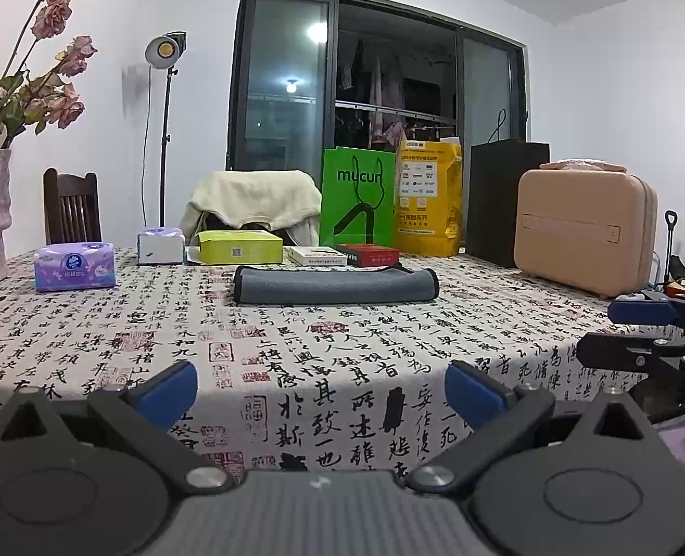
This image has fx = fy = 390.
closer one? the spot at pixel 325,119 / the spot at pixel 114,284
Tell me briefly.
Looks like the spot at pixel 114,284.
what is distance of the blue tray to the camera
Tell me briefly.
I can't tell, because I don't see any blue tray.
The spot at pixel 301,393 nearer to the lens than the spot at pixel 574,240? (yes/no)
yes
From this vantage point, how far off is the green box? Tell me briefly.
I'd estimate 77.4 cm.
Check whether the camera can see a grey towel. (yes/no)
yes
